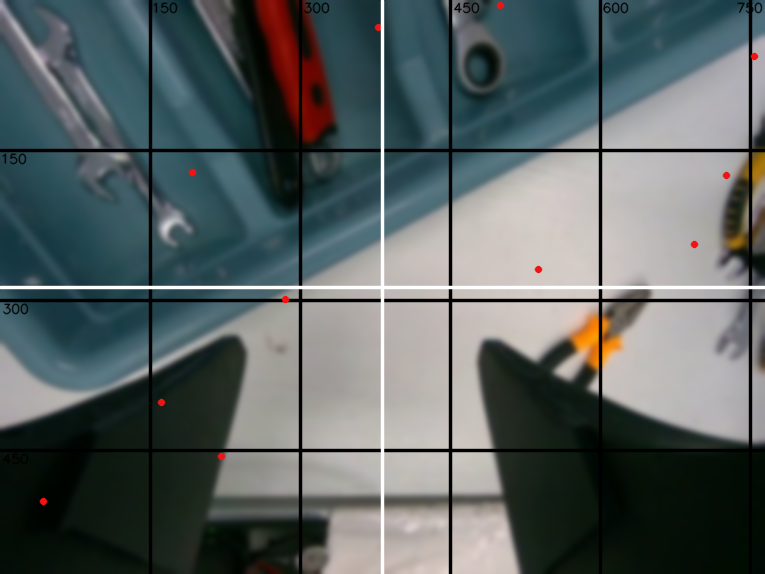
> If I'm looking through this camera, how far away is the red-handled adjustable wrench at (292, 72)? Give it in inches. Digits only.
10.3
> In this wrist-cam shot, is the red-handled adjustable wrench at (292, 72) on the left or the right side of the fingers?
left
